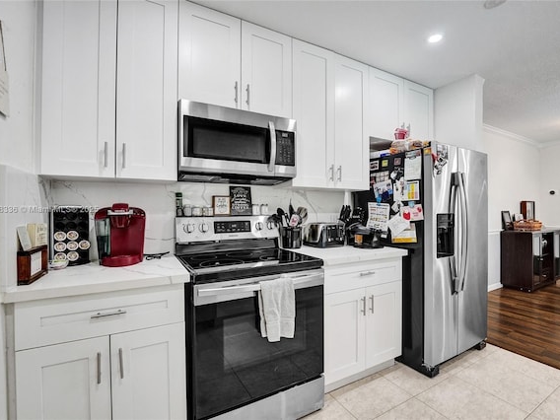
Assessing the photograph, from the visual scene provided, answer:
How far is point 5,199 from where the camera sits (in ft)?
3.71

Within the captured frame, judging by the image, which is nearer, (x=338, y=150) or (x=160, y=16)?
(x=160, y=16)

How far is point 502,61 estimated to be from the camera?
8.00 feet

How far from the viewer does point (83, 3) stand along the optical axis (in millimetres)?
1516

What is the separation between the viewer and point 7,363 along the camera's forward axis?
112 centimetres

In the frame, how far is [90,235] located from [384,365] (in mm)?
2232

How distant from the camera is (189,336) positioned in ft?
4.60

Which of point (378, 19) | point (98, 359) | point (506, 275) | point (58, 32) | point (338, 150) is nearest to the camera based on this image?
point (98, 359)

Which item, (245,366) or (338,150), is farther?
(338,150)

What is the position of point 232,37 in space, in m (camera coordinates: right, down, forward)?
(-0.31, -1.14, 1.91)

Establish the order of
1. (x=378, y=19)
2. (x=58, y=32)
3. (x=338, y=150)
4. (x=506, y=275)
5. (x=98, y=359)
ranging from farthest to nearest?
1. (x=506, y=275)
2. (x=338, y=150)
3. (x=378, y=19)
4. (x=58, y=32)
5. (x=98, y=359)

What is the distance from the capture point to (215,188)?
213cm

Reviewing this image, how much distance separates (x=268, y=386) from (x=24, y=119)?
5.82 feet

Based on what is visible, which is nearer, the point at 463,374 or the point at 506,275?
the point at 463,374

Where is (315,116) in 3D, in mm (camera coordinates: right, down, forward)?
(282, -727, 2235)

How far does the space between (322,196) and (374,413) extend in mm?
1640

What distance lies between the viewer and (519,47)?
2233 mm

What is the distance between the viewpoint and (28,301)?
114 cm

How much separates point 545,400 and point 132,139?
3.00 metres

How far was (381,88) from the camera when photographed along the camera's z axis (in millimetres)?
2597

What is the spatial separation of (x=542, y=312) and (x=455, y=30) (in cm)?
340

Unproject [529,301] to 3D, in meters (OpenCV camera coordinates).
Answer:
(3.35, 1.22, 3.77)

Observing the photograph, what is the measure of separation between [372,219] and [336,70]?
1271mm
